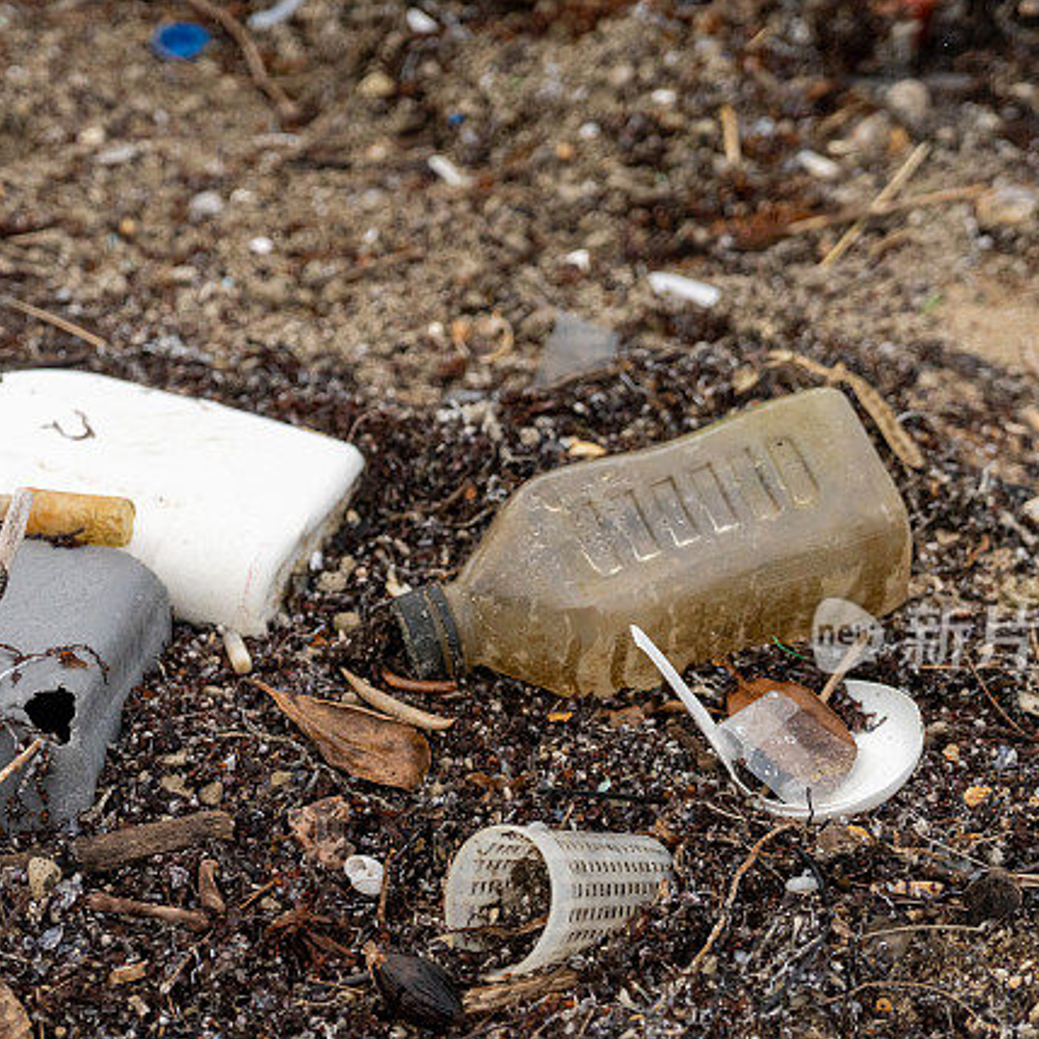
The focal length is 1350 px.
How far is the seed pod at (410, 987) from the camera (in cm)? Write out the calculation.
Edge pixels: (372, 976), (463, 1006)
Real size: about 15.5 cm
Size in pixels = sqrt((463 - 372)^2 + (1006 - 976)^2) = 96 px
Depth = focal length * real size / size in pixels = 1350 * 15.5 / 96 = 218.0 cm
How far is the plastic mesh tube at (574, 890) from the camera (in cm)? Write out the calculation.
Edge pixels: (443, 887), (665, 887)
Real size: about 36.9 cm
Size in pixels = 665 - 443 = 222 px
Depth = focal length * real size / size in pixels = 1350 * 36.9 / 222 = 224.4 cm
